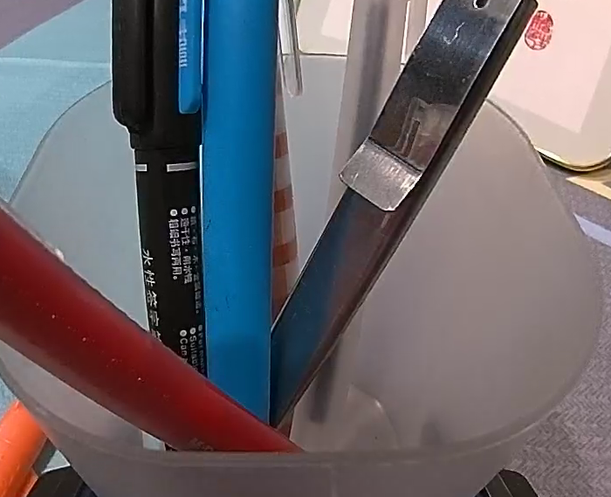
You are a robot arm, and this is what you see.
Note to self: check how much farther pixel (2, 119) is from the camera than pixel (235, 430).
approximately 18.0cm
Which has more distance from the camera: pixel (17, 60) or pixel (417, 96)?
pixel (17, 60)
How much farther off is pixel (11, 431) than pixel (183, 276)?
approximately 3.7cm
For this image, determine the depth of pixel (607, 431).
approximately 13.7cm
